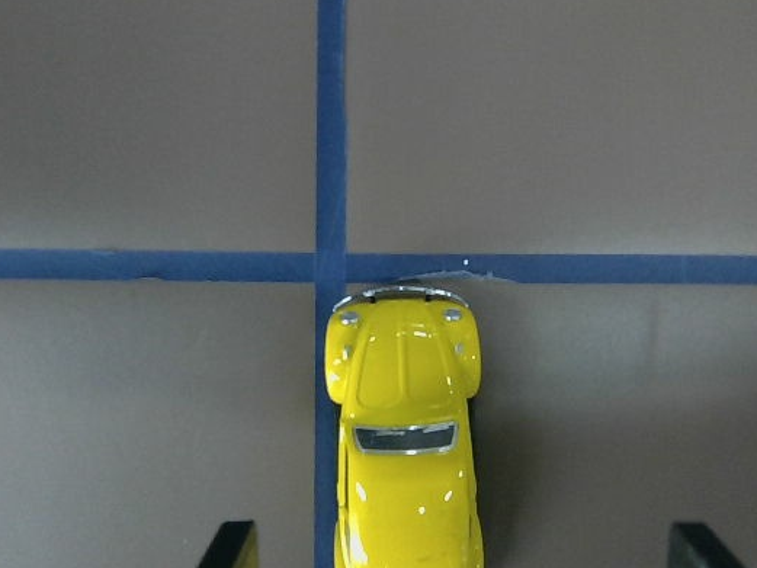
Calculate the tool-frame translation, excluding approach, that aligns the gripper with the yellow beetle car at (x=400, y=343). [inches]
Go 0.6 inches to the left and 1.6 inches up.
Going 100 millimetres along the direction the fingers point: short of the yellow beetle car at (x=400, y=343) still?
no
